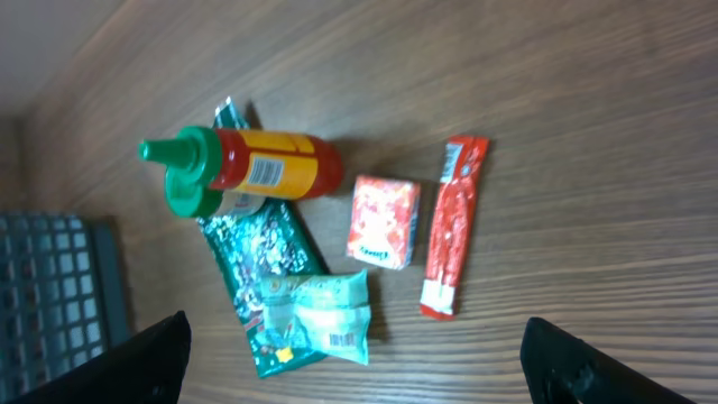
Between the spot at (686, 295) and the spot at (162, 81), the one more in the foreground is the spot at (686, 295).
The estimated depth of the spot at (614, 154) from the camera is 24.4 centimetres.
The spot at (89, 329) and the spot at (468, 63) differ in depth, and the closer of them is the spot at (468, 63).
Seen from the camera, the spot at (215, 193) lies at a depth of 34.1 centimetres.
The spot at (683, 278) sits 22.6 centimetres from the camera.
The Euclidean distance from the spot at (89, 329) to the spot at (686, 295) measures 68.7 centimetres.
